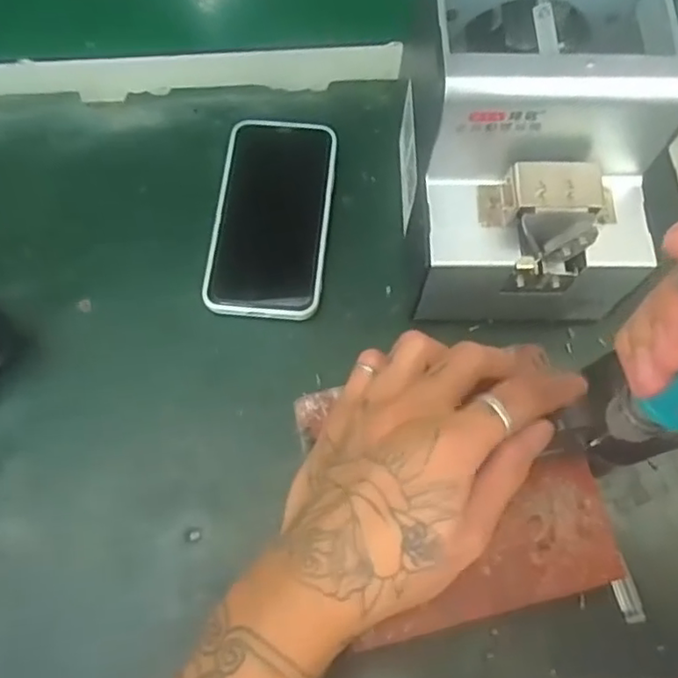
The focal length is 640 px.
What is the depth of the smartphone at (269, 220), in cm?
42.5
